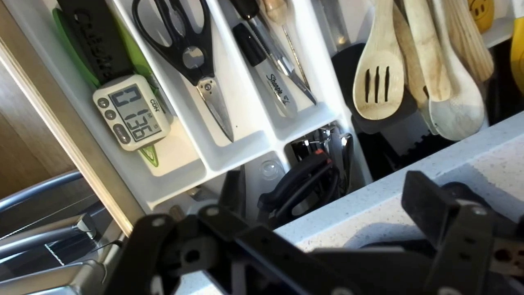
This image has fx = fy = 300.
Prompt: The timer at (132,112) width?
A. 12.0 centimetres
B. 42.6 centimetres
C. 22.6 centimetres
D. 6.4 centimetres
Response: D

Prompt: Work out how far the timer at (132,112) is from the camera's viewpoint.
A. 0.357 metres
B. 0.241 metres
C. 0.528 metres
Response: A

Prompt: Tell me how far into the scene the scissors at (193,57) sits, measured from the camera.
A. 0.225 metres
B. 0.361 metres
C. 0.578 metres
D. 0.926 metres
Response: B

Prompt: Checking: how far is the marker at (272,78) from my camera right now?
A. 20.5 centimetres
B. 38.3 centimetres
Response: B

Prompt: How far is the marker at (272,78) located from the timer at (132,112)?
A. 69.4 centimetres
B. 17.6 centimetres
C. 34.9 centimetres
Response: B

